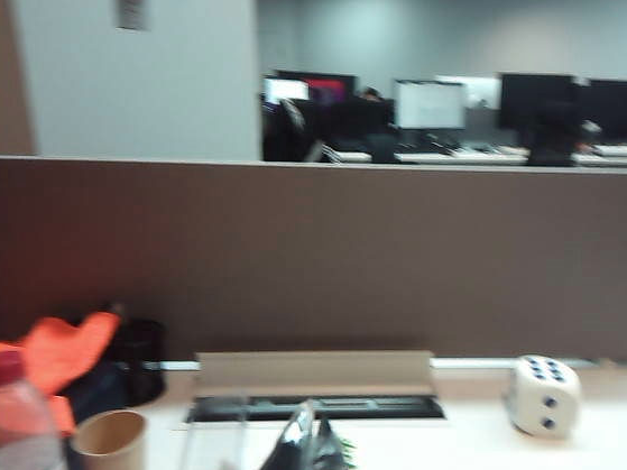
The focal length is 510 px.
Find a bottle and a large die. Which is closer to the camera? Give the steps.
Bottle: pixel (28, 468), depth: about 43.5 cm
Large die: pixel (542, 397), depth: about 69.5 cm
Compare the depths: 43.5 < 69.5
Closer: bottle
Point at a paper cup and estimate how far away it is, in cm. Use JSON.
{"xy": [108, 440], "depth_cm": 56.9}
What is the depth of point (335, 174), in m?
0.760
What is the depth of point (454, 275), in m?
0.822
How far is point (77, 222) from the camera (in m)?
0.755
